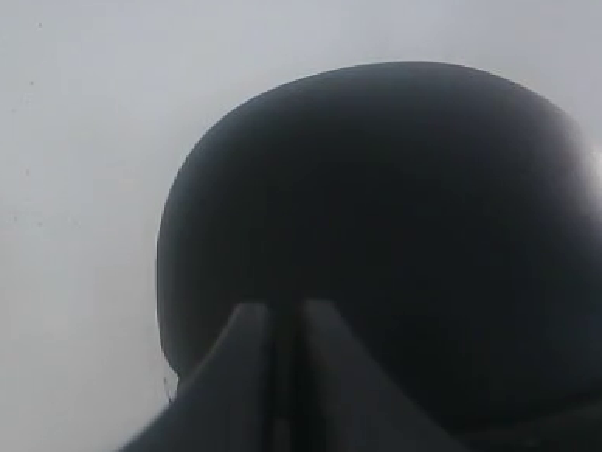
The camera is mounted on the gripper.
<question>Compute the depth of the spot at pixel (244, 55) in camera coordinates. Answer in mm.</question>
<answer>~672 mm.</answer>
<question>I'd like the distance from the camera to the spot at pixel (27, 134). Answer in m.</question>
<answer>~0.592 m.</answer>
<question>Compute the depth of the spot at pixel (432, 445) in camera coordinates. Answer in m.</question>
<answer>~0.077 m.</answer>
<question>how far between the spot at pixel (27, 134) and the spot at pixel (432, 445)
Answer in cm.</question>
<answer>~57.0 cm.</answer>
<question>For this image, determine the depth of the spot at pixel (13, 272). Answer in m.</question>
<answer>~0.612 m.</answer>
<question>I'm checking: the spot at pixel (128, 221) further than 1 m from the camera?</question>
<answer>No.</answer>
